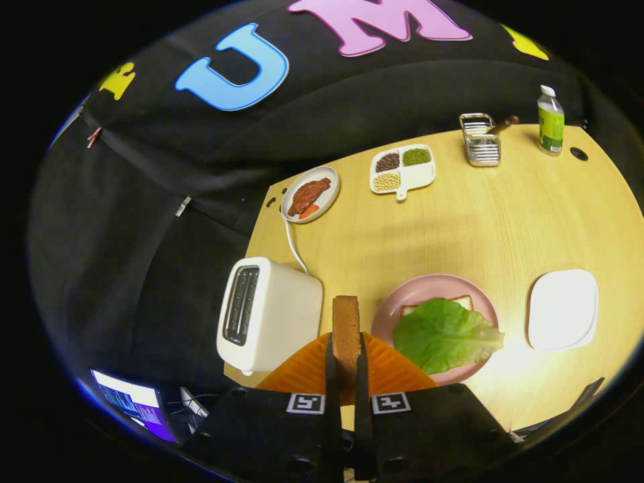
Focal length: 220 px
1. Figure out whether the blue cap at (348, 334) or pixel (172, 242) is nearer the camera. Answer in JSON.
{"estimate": null}
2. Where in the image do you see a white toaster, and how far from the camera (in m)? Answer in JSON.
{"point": [266, 314], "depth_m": 0.306}
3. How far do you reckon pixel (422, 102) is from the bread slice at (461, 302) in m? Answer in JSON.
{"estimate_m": 0.555}
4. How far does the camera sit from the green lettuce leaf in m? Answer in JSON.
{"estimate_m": 0.251}
